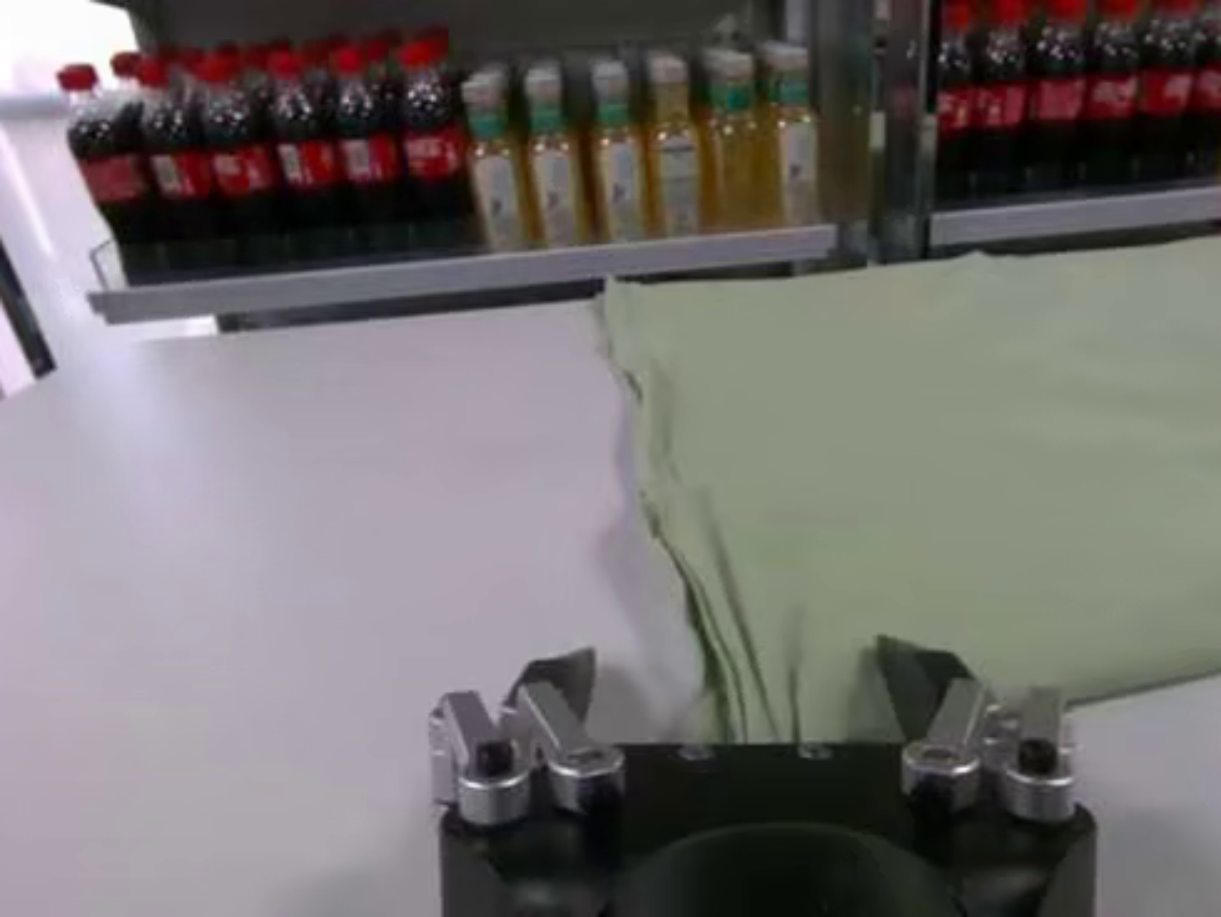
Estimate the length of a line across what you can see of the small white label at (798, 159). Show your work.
Real size ≈ 11.7 cm
Endpoints: (797, 123), (800, 225)
Apparent size = √((800 − 797)² + (225 − 123)²) = 102 px
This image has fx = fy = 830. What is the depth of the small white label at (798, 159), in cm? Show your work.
Distance from the camera = focal length × real size ÷ apparent size = 830 × 11.7 ÷ 102 = 95.2 cm
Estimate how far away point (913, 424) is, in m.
0.360
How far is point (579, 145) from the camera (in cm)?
98.0
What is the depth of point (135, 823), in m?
0.200
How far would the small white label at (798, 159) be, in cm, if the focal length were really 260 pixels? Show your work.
Distance from the camera = focal length × real size ÷ apparent size = 260 × 11.7 ÷ 102 = 29.8 cm
